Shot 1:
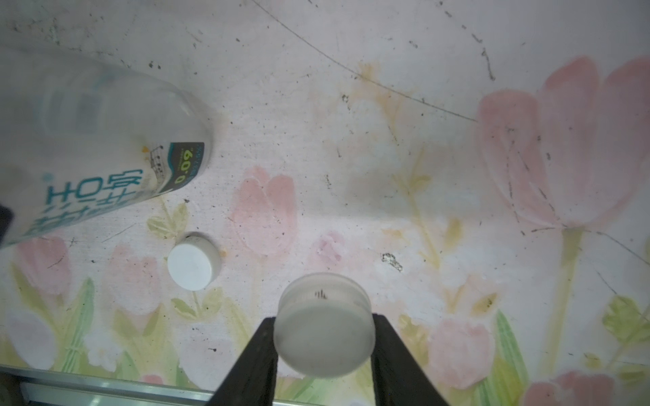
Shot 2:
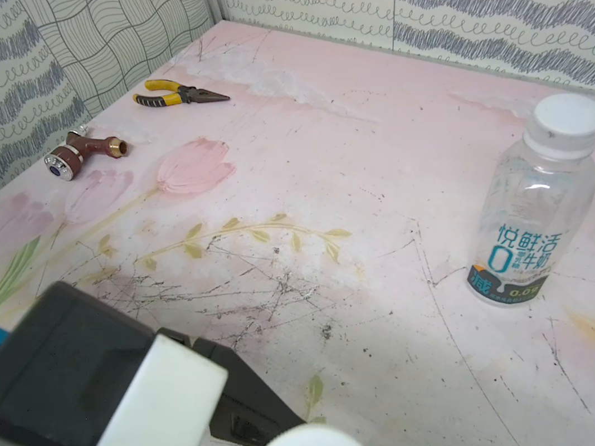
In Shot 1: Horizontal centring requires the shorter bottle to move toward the right.
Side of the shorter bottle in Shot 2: right.
